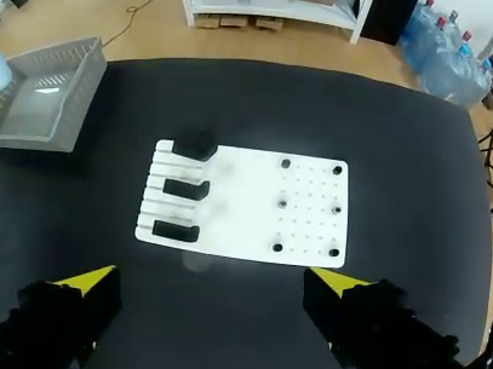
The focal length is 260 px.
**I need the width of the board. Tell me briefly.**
About 15.8 centimetres across.

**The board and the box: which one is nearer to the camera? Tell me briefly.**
The board, by the look of it.

